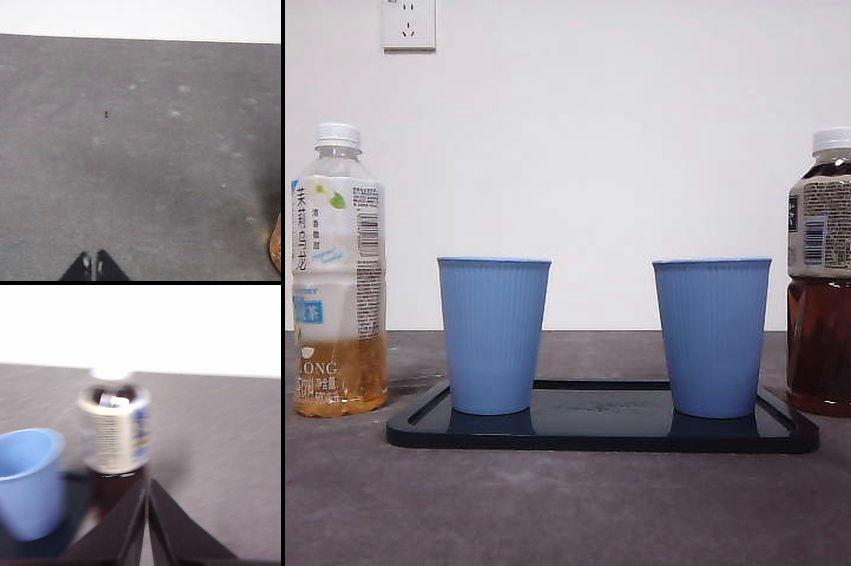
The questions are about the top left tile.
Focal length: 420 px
* **measured depth of the point at (225, 93):** 52.8 centimetres.
* **farther item, the point at (113, 105) vs the point at (239, 268):** The point at (113, 105).
* **the point at (265, 199) depth (from camera):** 34.9 centimetres.
* **line length the point at (113, 105) to the point at (128, 72):** 10.2 centimetres.
